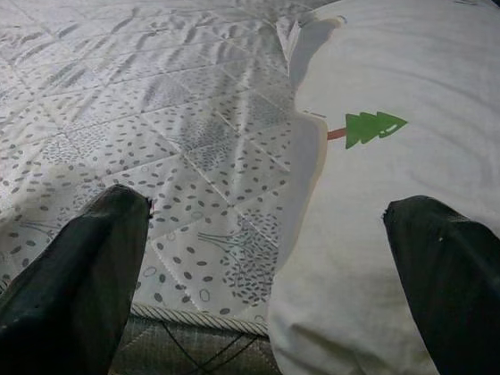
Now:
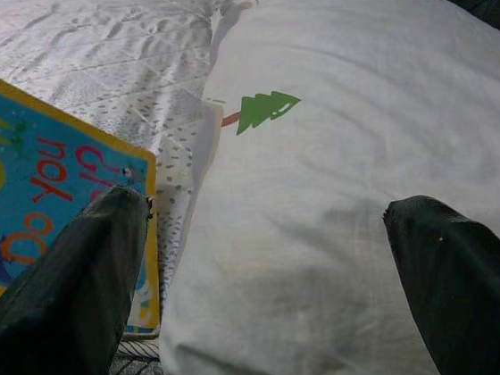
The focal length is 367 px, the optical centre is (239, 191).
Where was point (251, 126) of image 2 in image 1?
[360, 142]
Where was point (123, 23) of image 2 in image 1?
[197, 28]
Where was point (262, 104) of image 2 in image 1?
[368, 123]
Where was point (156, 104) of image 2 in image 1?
[236, 109]
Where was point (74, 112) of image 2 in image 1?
[166, 113]
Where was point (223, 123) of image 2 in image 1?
[329, 137]
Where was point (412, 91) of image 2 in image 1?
out of view
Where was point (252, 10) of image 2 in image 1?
[342, 29]
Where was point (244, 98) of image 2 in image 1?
[348, 115]
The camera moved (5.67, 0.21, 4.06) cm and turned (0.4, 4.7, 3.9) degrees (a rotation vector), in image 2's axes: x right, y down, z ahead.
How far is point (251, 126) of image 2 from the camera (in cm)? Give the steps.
Match in image 1: (360, 142)
Lens distortion: small
With the camera's turn undone = (360, 142) rotated by (-0.4, -4.7, -3.9) degrees = (324, 139)
Parallax in x = 324 - 251 = 73 px
Pixels from centre = 324 - 239 = 85 px
Depth = (focal length · move right - pixels from centre · move ahead) / parallax = (367 · 5.67 - 85 · 4.06) / 73 = (2080.89 - 345.1) / 73 = 1735.79 / 73 = 23.8 cm
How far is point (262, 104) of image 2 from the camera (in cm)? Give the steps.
Match in image 1: (368, 123)
Lens distortion: small
With the camera's turn undone = (368, 123) rotated by (-0.4, -4.7, -3.9) degrees = (330, 120)
Parallax in x = 330 - 262 = 68 px
Pixels from centre = 330 - 239 = 91 px
Depth = (focal length · move right - pixels from centre · move ahead) / parallax = (367 · 5.67 - 91 · 4.06) / 68 = (2080.89 - 369.46) / 68 = 1711.43 / 68 = 25.2 cm
